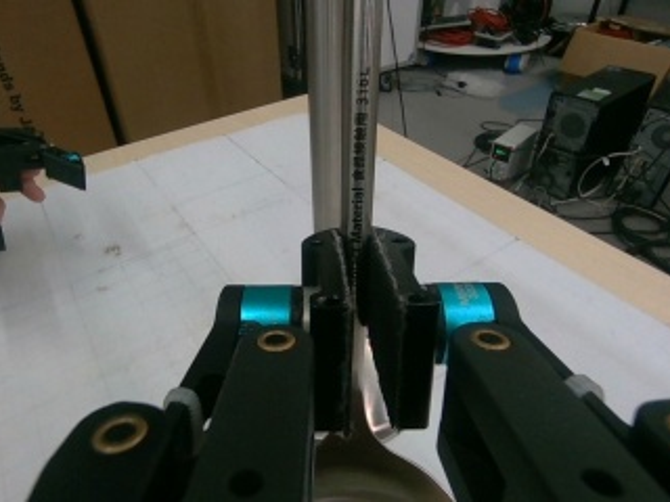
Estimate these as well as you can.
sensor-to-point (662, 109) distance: 1.40 metres
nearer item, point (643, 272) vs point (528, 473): point (528, 473)
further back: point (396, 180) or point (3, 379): point (396, 180)
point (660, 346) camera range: 0.35 metres
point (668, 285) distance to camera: 0.42 metres
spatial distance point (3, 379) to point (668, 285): 0.55 metres
